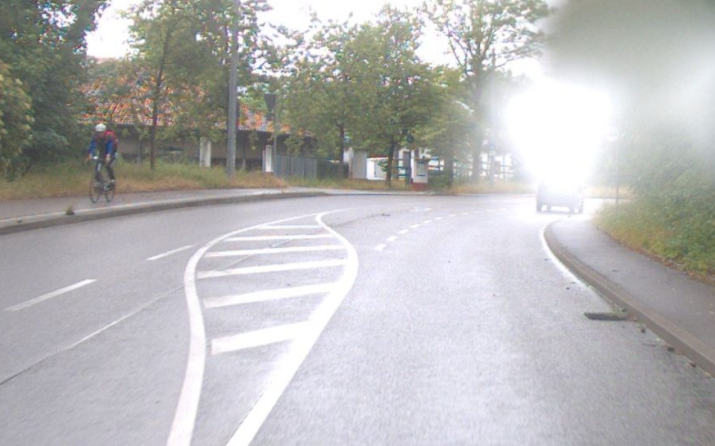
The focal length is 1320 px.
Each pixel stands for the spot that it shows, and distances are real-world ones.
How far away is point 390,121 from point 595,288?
48.5m

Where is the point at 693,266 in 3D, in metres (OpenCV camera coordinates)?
(4.52, 0.57, 17.56)

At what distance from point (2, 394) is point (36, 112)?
24346mm

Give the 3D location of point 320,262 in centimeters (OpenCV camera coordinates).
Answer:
(-52, 54, 1940)

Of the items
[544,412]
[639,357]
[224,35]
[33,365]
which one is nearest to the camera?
[544,412]

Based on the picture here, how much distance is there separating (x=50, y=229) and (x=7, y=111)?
352 inches

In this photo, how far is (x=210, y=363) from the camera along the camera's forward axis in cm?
989

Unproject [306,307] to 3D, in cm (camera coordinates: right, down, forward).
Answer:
(-51, 82, 1369)

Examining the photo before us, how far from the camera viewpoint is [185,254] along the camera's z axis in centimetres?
1973

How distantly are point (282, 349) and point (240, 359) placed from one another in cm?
63

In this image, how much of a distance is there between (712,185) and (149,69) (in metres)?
28.5

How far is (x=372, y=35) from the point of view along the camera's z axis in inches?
2479

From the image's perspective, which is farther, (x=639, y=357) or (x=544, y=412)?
(x=639, y=357)

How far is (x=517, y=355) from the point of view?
10764 millimetres

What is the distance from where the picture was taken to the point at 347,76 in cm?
6382

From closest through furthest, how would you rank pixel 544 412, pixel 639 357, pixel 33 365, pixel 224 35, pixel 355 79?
pixel 544 412, pixel 33 365, pixel 639 357, pixel 224 35, pixel 355 79

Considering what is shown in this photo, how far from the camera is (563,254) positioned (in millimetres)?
22765

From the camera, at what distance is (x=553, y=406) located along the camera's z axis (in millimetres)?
8424

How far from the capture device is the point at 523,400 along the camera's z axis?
8.76 metres

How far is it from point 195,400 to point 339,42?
2235 inches

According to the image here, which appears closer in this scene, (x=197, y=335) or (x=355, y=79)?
(x=197, y=335)

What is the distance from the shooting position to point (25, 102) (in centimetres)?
3155

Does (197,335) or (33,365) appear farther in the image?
(197,335)
